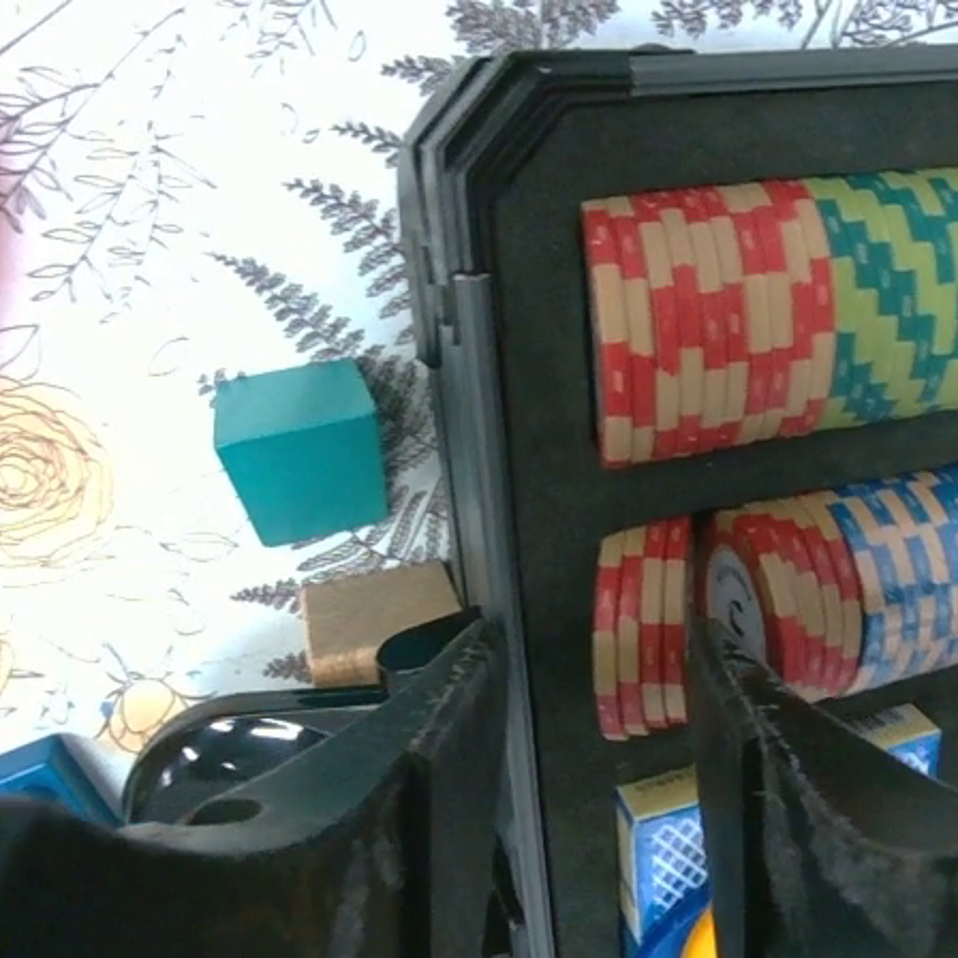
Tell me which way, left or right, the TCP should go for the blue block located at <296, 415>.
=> left
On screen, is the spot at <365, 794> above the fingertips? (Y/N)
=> N
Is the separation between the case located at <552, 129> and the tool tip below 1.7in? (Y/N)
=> N
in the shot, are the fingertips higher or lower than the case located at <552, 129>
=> lower
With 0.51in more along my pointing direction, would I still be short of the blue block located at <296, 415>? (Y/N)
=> Y
